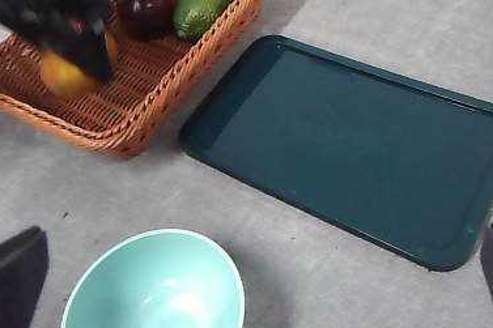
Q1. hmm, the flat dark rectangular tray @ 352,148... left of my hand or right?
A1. right

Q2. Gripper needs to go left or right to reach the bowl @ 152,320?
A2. left

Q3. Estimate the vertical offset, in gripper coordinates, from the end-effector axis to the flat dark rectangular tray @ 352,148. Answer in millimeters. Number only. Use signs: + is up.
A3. -147

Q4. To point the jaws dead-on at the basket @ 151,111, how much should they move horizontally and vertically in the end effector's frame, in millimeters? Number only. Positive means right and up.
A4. -94, -112

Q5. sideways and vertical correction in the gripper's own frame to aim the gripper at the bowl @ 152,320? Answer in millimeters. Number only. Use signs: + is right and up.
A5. -81, -228

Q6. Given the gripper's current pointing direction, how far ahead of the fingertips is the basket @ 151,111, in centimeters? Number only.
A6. 35.1

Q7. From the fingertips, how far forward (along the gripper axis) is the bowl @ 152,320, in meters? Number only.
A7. 0.236

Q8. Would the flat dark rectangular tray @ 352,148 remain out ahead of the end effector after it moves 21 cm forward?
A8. Yes.

